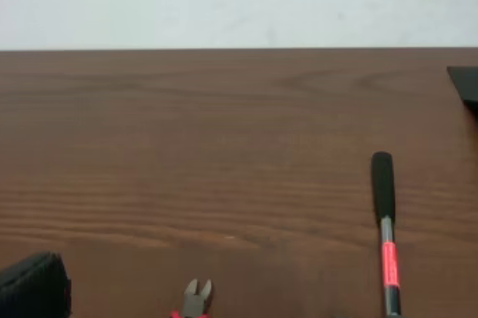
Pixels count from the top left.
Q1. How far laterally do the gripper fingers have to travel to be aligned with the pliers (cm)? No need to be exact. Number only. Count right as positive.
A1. -6

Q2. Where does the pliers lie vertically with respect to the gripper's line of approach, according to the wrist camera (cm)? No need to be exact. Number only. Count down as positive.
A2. 15

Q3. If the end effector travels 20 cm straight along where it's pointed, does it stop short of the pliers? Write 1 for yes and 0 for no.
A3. 0

